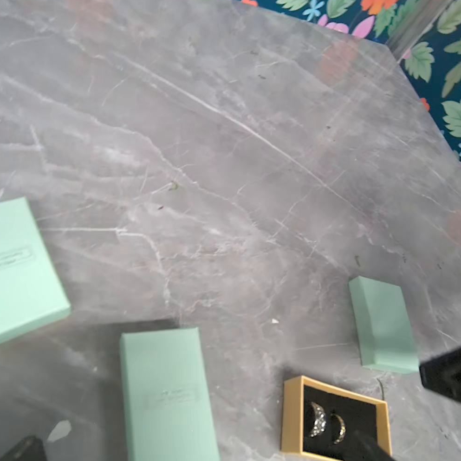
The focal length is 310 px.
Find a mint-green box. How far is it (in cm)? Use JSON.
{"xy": [167, 406], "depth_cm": 18.3}
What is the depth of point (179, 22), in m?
0.40
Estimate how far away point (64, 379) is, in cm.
19.7
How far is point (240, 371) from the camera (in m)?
0.24
